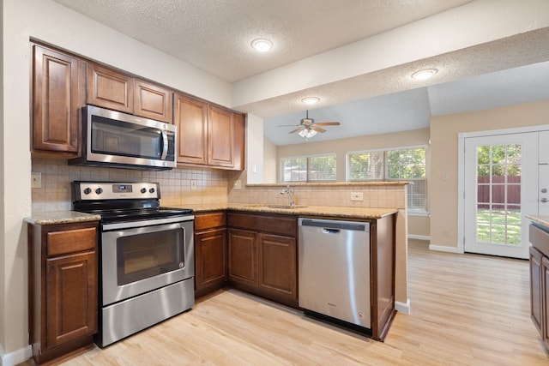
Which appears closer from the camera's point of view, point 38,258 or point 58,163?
point 38,258

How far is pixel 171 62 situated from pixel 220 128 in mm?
861

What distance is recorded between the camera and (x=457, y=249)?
14.3ft

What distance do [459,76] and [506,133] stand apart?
2606 millimetres

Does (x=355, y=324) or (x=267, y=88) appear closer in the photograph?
(x=355, y=324)

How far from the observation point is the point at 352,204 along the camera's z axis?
2615mm

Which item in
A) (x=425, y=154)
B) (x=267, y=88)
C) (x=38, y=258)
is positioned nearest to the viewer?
(x=38, y=258)

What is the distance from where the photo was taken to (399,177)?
5.97m

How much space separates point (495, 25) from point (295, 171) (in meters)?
6.13

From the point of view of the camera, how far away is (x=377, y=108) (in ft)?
16.8

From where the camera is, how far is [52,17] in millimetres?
1844

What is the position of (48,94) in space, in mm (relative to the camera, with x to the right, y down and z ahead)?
(-1588, -621, 1817)

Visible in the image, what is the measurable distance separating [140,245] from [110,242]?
24cm

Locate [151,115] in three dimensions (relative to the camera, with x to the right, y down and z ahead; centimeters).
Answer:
(-117, -64, 245)

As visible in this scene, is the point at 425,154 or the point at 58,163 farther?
the point at 425,154

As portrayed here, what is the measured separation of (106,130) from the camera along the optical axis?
6.84 feet

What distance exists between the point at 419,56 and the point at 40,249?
2.91 metres

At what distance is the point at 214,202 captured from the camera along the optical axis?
3451 millimetres

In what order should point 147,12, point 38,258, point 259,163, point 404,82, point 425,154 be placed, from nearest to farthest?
point 38,258
point 147,12
point 404,82
point 259,163
point 425,154

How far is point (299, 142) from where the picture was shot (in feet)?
24.3

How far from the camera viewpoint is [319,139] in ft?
22.8

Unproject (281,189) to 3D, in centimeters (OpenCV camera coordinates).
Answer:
(9, 8, 311)

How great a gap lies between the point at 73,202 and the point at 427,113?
5664 mm
